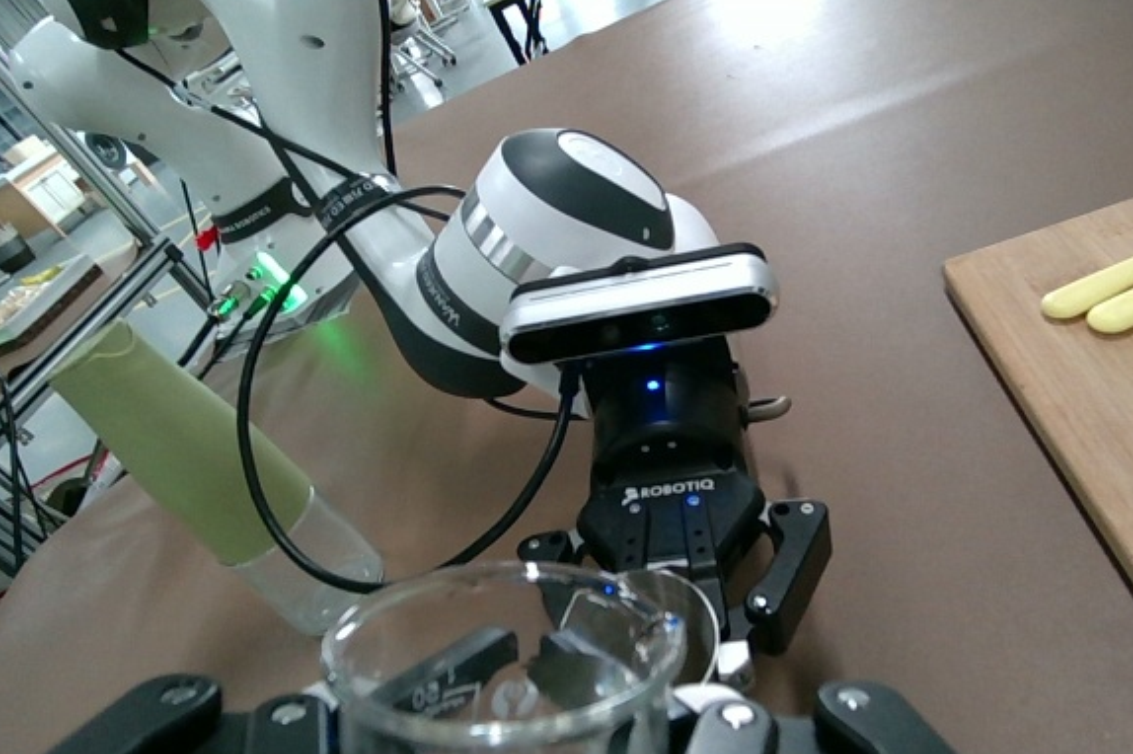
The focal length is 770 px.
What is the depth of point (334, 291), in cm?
96.6
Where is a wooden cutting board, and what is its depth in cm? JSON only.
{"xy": [1102, 399], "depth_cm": 36.5}
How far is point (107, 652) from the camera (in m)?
0.59
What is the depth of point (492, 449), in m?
0.58
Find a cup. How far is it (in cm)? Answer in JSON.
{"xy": [500, 689], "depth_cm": 13.6}
